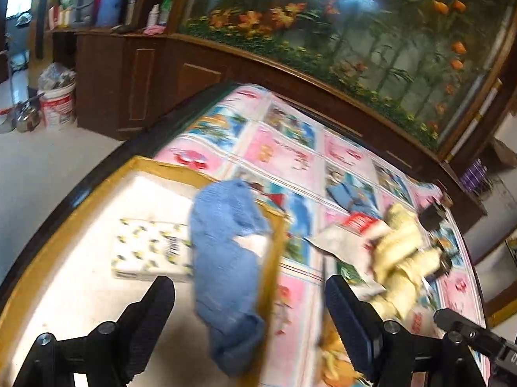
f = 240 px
- Find the true width of the blue towel.
1) 0.057m
2) 0.108m
- 1) 0.057m
- The tissue pack at [152, 249] from the yellow-rimmed box at [269, 271], distance?
1) 0.160m
2) 0.108m
- 2) 0.108m
